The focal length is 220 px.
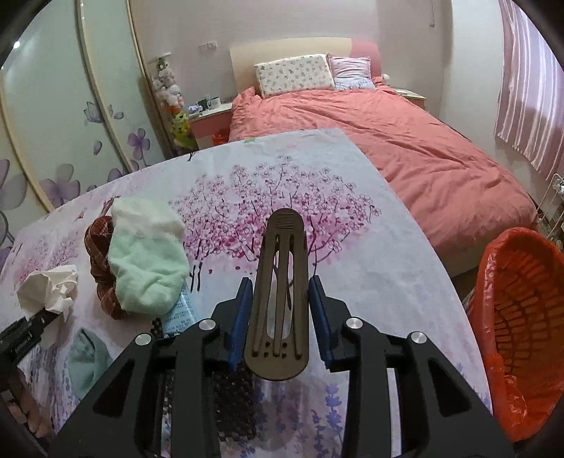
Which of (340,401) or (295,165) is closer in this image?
(340,401)

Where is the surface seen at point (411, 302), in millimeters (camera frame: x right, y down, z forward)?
(100, 57, 141)

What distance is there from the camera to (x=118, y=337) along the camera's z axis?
143 mm

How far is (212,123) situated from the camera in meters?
1.717

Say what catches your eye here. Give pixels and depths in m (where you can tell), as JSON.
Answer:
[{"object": "mint-green fluffy towel", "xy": [147, 261], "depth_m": 0.140}, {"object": "flat brown slotted paddle", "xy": [280, 292]}, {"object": "rust-brown woven checked cloth", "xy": [100, 261], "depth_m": 0.139}, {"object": "cream crumpled tissue", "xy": [49, 289]}, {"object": "coral-pink bedspread", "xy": [405, 141], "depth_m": 0.892}]

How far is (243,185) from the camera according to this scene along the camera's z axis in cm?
27.4

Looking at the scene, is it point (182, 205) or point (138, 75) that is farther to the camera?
point (138, 75)

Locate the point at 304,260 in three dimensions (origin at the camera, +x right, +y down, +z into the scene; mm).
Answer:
(12, 17, 121)

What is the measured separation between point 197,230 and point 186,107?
220.9cm

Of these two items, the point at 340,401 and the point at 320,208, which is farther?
the point at 320,208

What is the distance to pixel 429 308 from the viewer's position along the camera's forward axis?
133 mm

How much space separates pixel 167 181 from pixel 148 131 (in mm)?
1932

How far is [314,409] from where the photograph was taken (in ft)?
0.334

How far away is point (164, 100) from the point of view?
1592 mm

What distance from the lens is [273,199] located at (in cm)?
24.6

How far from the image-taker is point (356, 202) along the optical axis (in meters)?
0.225

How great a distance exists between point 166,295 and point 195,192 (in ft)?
0.582

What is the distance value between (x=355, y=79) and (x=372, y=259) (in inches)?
84.20
